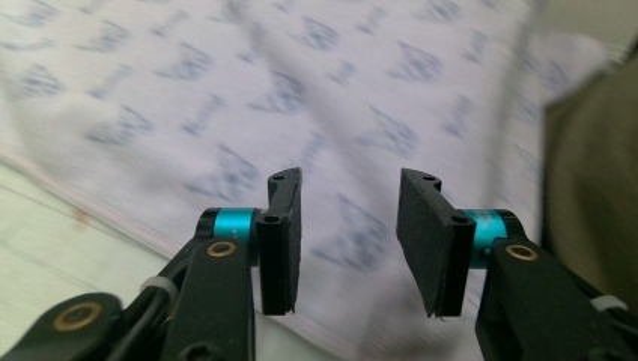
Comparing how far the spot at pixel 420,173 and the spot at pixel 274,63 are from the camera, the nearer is the spot at pixel 420,173.
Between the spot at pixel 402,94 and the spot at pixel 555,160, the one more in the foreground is the spot at pixel 402,94.
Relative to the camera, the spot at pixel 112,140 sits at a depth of 160 millimeters.
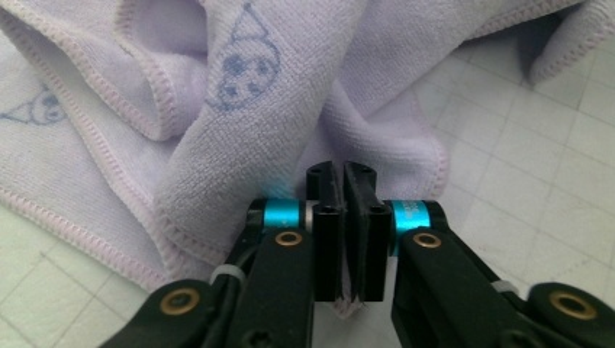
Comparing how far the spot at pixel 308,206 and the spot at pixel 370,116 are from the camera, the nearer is the spot at pixel 308,206.
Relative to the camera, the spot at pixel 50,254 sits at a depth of 105 millimeters.
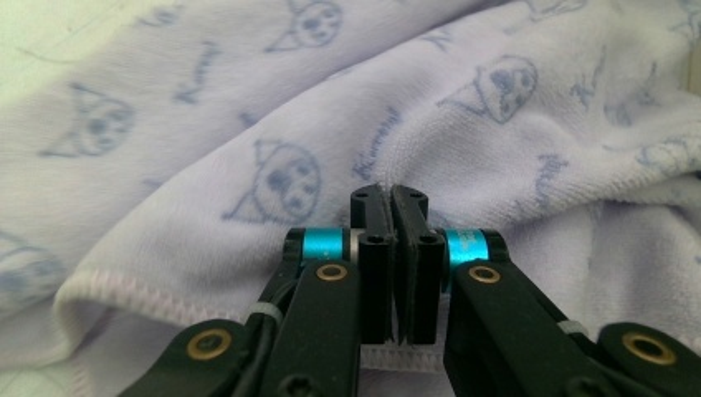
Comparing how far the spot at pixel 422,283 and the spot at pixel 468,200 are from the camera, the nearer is the spot at pixel 422,283.
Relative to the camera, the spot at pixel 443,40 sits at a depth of 169 millimeters.
